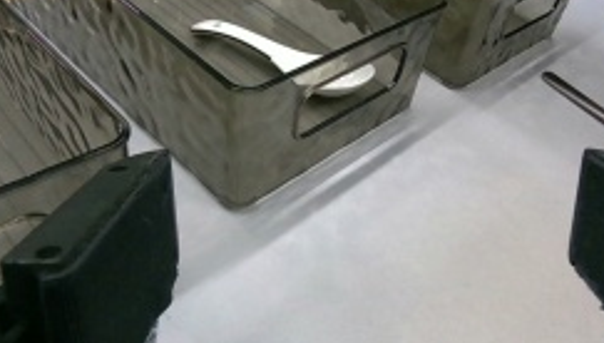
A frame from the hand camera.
Is the point at column 132, row 306 at less than 40 mm from the camera? (yes/no)
Answer:
no
How far is the point at column 548, row 145 from where the picture was taken? (in mm) Tell me briefly.
Answer:
That's 340 mm.
depth of the point at column 490, row 212
(in mm) Tell me briefly.
Answer:
291 mm, roughly.
Let me know the depth of the point at column 587, row 254. (in mm) Tell me briefly.
Answer:
Depth: 91 mm.
